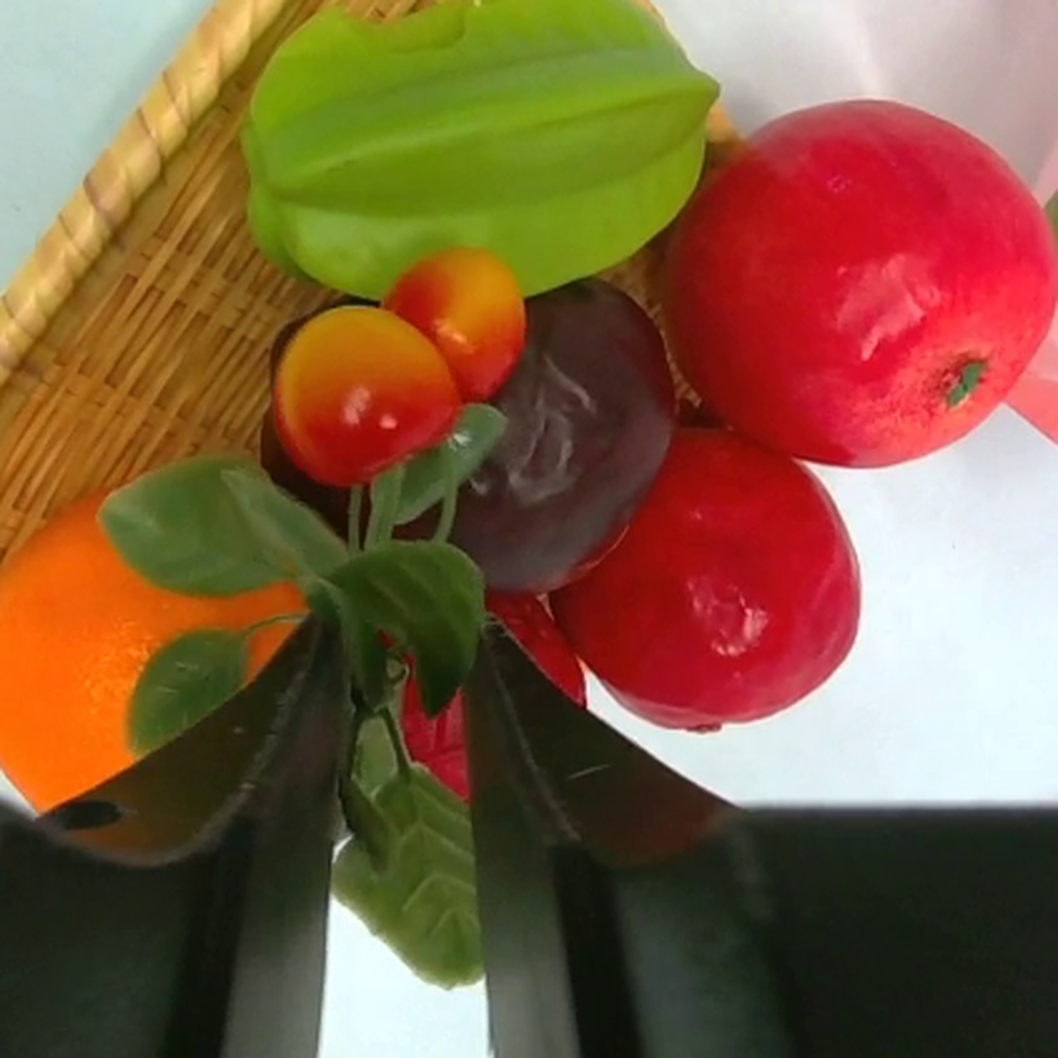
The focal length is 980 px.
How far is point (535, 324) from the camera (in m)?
0.18
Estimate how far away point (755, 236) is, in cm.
19.8
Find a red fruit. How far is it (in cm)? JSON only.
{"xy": [861, 272], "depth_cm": 18.7}
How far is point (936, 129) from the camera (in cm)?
19.4
